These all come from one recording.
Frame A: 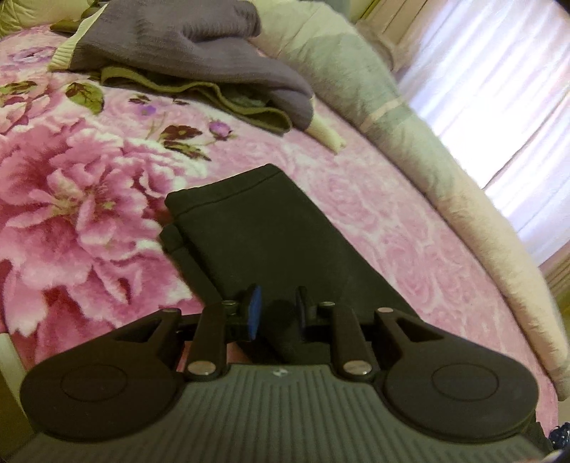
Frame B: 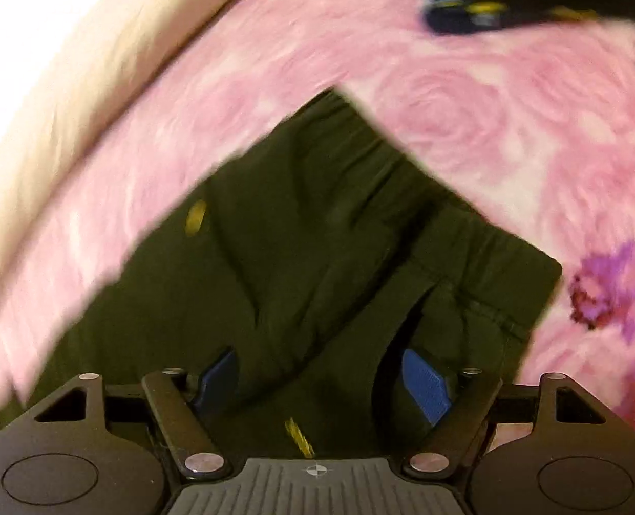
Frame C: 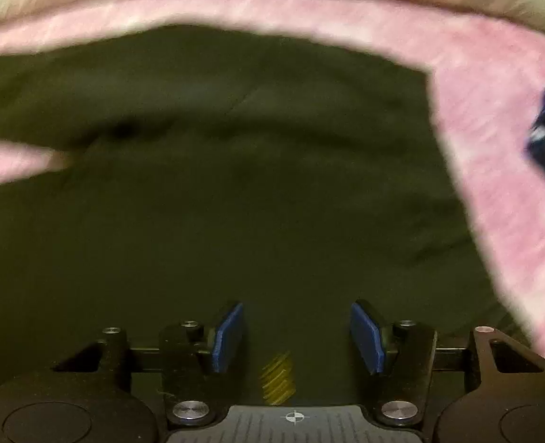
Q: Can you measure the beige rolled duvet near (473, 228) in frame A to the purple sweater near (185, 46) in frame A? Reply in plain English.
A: Roughly 724 millimeters.
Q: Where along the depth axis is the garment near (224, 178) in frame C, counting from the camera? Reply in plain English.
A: That's 231 millimeters.
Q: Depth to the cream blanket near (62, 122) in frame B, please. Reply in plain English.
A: Close to 511 millimeters.
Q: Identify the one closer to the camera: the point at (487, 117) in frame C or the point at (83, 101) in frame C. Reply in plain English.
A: The point at (83, 101) in frame C sits closer.
